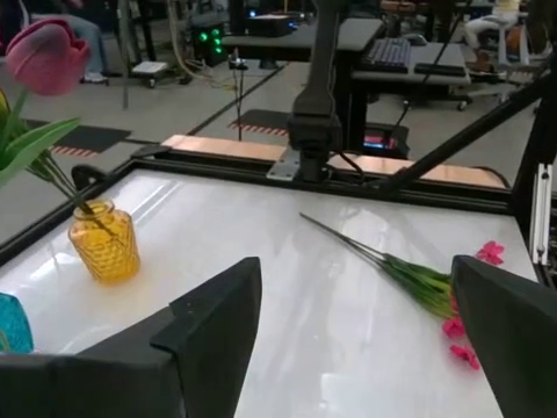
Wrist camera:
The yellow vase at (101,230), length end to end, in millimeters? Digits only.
102
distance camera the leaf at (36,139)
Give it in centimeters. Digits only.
25.9
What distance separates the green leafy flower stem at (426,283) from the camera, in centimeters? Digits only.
47.5
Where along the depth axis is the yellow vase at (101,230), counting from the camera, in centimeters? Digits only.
46.8
